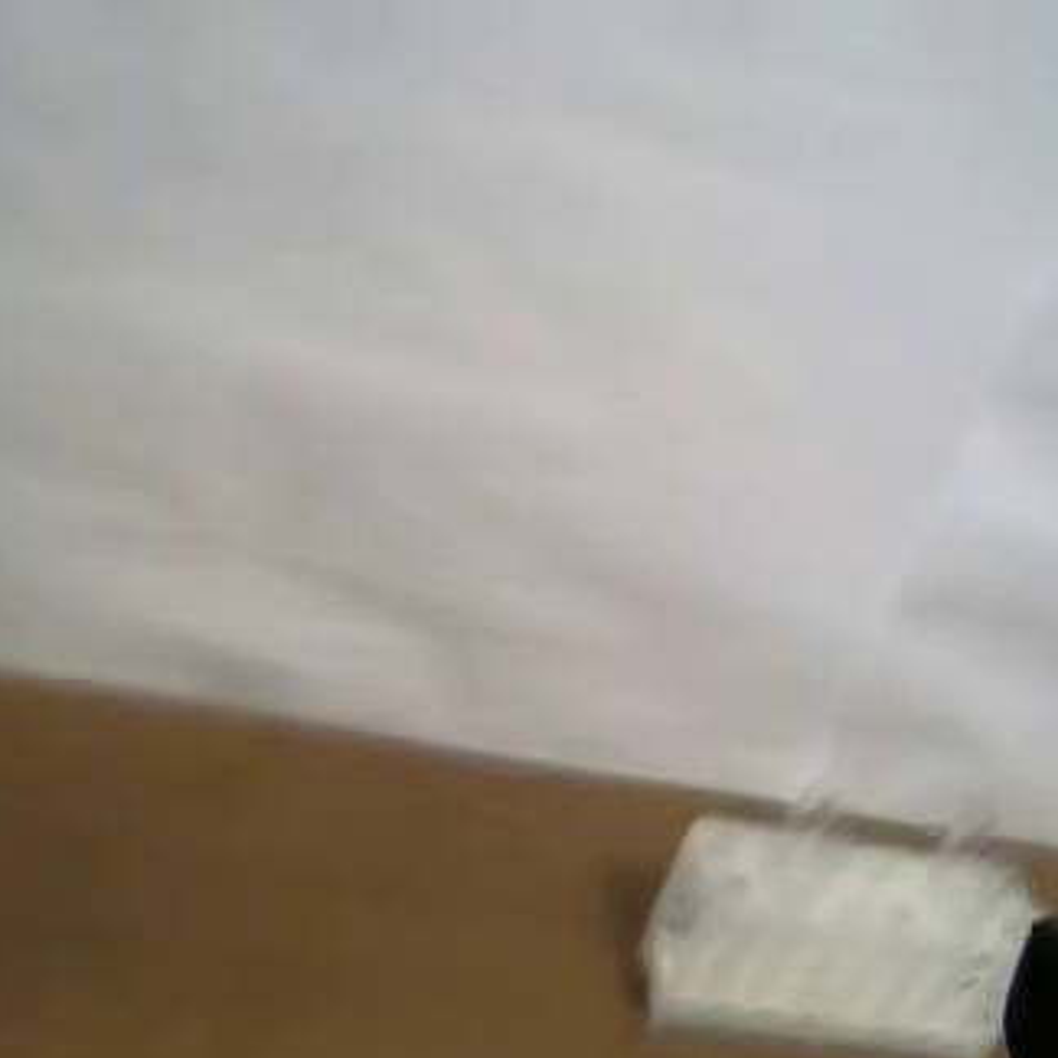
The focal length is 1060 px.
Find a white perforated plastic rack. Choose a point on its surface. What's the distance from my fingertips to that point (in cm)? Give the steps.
Where the fingertips would meet: pixel (491, 981), depth ≈ 9.7 cm
White perforated plastic rack: pixel (831, 942), depth ≈ 49.0 cm
Ahead = object depth - fingertip depth = 49.0 - 9.7 = 39.3 cm
Right of the fingertips ≈ 15.8 cm
Down from the fingertips ≈ 12.7 cm
Total distance = √(ahead² + right² + down²) = √(39.3² + 15.8² + 12.7²) = 44.2 cm
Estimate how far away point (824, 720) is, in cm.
65.6
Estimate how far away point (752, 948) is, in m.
0.492
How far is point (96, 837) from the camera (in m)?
0.539
